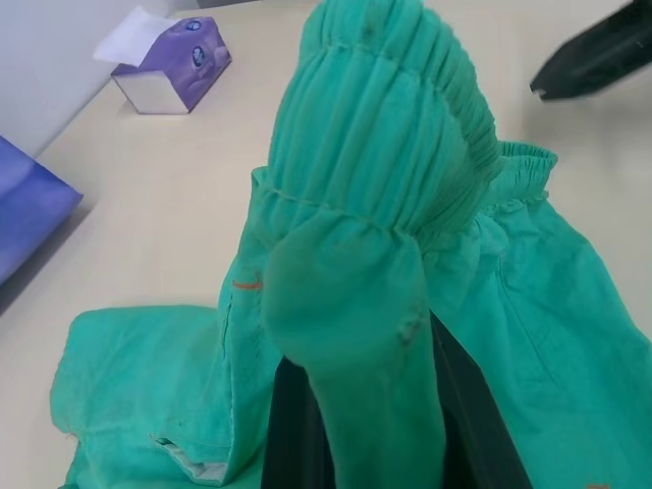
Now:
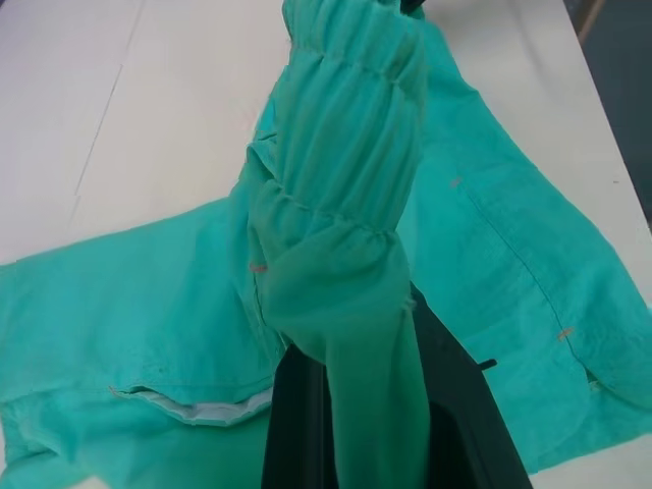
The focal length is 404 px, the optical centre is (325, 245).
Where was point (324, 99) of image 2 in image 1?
moved
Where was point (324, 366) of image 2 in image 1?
on the gripper
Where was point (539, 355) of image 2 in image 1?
out of view
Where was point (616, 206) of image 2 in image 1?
out of view
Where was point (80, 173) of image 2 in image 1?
hidden
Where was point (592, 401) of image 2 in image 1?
out of view
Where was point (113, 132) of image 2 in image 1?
hidden
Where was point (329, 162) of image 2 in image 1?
moved
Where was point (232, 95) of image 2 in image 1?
hidden
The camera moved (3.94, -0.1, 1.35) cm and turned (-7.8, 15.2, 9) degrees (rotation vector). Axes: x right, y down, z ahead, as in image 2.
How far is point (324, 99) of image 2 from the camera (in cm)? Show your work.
Match in image 1: it moved, so can't triangulate
Depth: about 6.4 cm
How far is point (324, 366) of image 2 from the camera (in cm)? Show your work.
Match in image 1: it moves with the camera, so can't triangulate
Depth: about 6.1 cm
